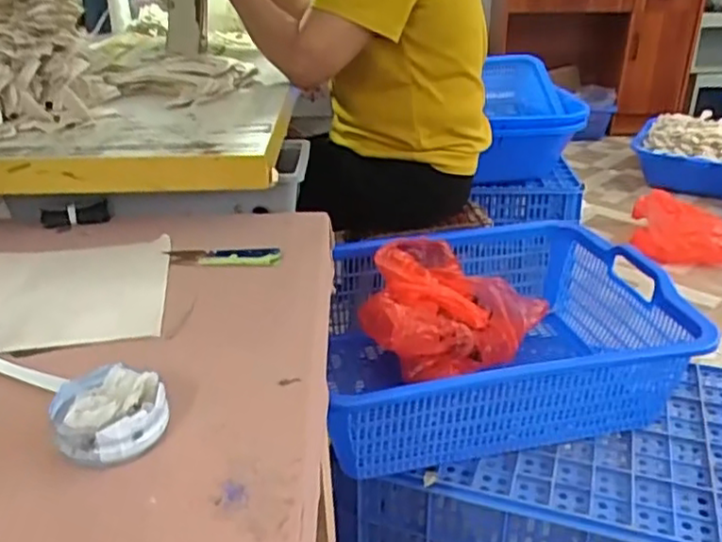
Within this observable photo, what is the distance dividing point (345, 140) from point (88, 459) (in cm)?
80.3

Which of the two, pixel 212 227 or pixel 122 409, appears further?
pixel 212 227

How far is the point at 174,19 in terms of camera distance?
113.3 cm

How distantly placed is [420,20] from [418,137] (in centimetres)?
18.6

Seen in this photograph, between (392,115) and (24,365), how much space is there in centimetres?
73.8

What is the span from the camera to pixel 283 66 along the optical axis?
3.259 ft

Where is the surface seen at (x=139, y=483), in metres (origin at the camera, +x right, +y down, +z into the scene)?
(-0.133, 0.127, 0.409)

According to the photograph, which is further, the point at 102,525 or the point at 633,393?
the point at 633,393

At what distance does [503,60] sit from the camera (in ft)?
5.899

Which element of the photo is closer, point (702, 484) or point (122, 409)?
point (122, 409)

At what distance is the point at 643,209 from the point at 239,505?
7.151 feet

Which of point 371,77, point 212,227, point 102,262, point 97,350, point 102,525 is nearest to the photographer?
point 102,525

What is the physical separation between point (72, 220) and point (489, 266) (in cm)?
66.7

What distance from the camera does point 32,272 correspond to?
0.632 metres

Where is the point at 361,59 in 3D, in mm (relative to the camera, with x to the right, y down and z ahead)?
(0, -316, 1016)

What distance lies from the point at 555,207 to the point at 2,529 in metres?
1.639

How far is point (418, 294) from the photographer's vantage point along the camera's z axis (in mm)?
986

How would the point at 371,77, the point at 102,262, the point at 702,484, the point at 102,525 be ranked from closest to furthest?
the point at 102,525
the point at 102,262
the point at 702,484
the point at 371,77

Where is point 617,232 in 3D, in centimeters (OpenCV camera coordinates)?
(93.2, -13.9, 247.5)

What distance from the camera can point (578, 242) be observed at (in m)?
1.120

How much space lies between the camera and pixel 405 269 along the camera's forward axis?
1010mm

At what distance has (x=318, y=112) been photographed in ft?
9.039

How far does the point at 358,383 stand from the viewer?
1004 mm
